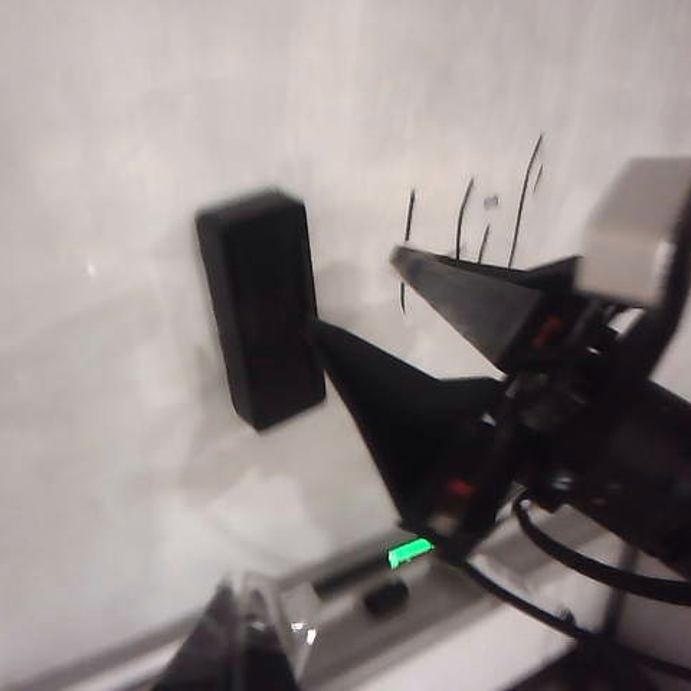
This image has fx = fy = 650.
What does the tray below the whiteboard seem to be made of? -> It seems to be made of metal.
how far till the fingertips are even with the spot @ 261,308
[mm] Format: JSON -> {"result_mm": 244}
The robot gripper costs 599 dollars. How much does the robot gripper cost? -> The robot gripper costs 599 dollars.
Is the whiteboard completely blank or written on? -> It has a few dark lines drawn on it.
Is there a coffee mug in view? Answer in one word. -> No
What's the left-right separation from the fingertips to the whiteboard @ 15,216? [mm] Format: JSON Use signs: + is left. -> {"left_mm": 113}
